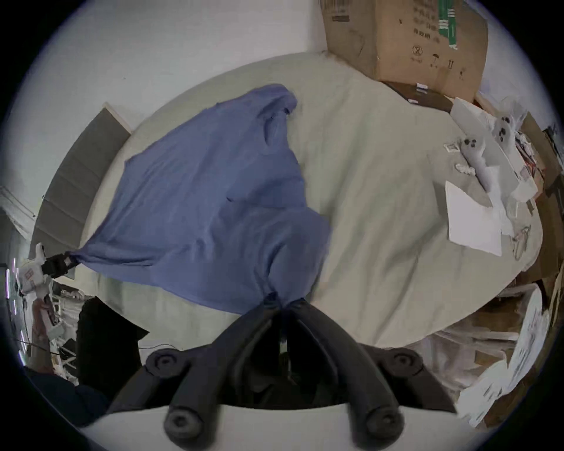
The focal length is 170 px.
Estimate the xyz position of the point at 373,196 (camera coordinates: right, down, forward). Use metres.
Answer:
(0.118, -0.037, 0.193)

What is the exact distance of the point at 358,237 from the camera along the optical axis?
0.587 feet

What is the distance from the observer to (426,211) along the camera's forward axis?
0.553ft

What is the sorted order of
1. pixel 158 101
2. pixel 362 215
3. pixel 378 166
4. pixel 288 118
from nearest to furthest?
pixel 362 215 < pixel 378 166 < pixel 288 118 < pixel 158 101

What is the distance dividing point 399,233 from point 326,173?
12.6 centimetres

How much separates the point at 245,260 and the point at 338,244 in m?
0.11

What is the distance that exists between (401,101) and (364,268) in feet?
1.38

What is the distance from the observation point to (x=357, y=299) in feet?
0.51

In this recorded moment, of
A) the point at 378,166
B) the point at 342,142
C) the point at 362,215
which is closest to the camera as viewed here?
the point at 362,215

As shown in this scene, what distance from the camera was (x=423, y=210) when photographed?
170mm

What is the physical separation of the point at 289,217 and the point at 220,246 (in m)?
0.10

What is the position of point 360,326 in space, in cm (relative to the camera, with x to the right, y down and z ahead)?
(8.3, 10.8, 14.4)

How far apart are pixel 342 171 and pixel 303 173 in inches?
2.22

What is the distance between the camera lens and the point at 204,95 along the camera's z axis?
1.675 ft

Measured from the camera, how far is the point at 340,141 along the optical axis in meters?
0.24

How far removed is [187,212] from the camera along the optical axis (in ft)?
0.81

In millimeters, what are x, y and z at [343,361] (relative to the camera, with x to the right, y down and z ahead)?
(22, 49, 45)

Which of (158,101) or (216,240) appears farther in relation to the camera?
(158,101)

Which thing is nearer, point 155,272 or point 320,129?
point 155,272

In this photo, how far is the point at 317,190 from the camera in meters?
0.21

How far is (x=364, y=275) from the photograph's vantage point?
0.531 feet

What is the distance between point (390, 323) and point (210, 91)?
2.923 ft
